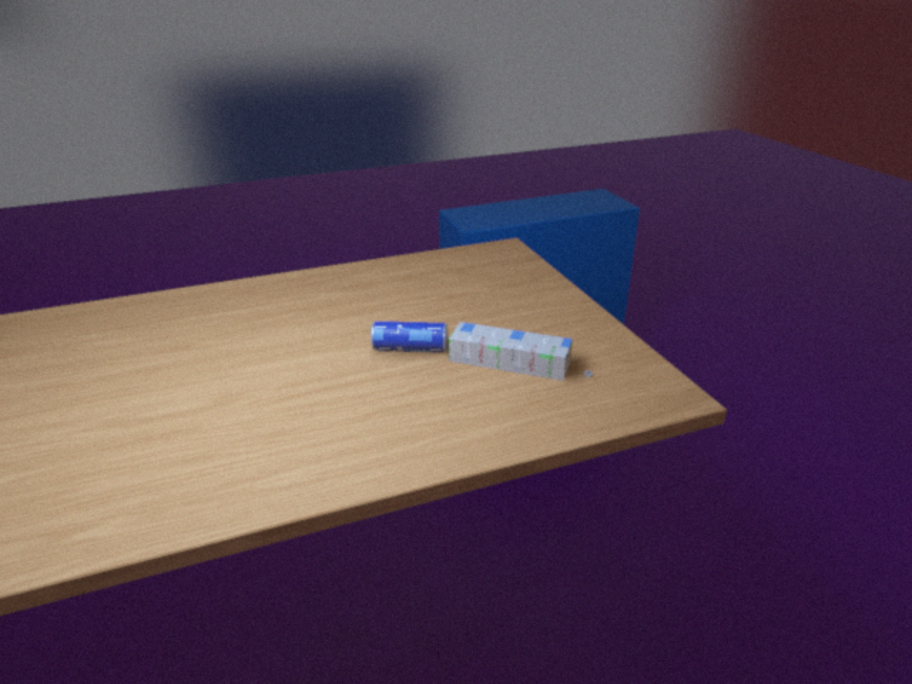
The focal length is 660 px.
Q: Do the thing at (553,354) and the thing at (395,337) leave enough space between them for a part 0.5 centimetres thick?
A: Yep.
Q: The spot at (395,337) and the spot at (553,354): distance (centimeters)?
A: 27.6 centimetres.
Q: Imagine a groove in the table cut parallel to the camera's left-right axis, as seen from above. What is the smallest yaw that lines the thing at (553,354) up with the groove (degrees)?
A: 19°.
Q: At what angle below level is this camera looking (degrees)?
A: 30°.
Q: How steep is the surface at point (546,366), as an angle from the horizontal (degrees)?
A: 90°.
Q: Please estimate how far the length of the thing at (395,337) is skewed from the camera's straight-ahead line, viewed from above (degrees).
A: 85°.
